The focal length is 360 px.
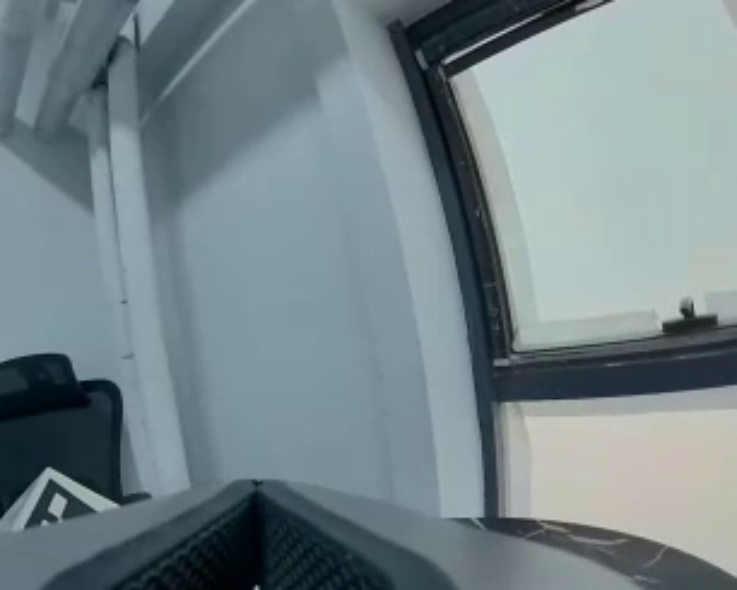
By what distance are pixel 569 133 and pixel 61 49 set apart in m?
1.311

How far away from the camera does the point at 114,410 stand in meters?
0.844

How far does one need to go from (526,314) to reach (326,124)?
603mm

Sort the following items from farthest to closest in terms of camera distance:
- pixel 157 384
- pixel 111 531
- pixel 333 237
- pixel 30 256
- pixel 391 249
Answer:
pixel 30 256 → pixel 157 384 → pixel 333 237 → pixel 391 249 → pixel 111 531

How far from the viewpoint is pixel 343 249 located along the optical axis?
2.242 feet

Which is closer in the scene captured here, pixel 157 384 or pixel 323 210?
pixel 323 210

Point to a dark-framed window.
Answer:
(675, 155)

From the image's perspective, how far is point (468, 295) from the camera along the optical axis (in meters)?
0.811

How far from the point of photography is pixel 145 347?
0.775 meters

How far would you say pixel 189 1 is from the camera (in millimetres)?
744

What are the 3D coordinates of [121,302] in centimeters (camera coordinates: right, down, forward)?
(-64.0, 1.8, 81.2)

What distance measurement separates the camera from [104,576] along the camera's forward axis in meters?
0.044

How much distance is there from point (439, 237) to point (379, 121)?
266 millimetres

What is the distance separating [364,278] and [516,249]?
0.411m

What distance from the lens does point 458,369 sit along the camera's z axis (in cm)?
74.5

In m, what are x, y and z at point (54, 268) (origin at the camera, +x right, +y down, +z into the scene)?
(-1.043, -0.098, 0.936)

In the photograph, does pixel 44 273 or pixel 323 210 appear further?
pixel 44 273

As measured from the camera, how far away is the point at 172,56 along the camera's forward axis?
90.9cm
